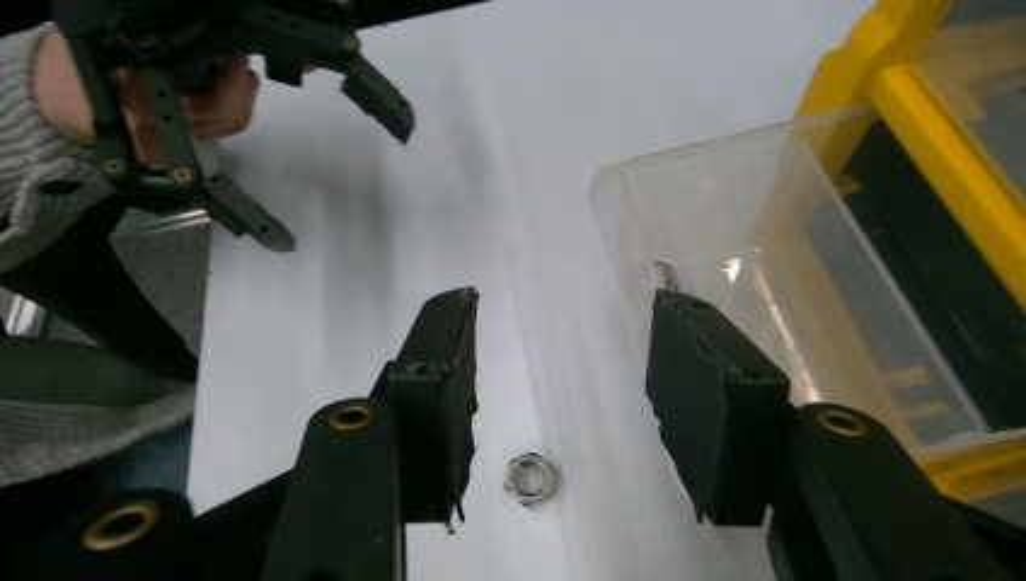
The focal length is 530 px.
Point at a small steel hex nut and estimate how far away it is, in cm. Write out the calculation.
Location: (533, 478)
Opposite edges: (512, 460), (550, 498)
Size in the image = √((550 - 512)² + (498 - 460)²) = 54 px
Actual size ≈ 2.3 cm
Depth = focal length · actual size / size in the image = 530 · 2.3 / 54 = 22.6 cm
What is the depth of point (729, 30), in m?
0.378
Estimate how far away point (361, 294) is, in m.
0.305
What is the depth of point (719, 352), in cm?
7.7
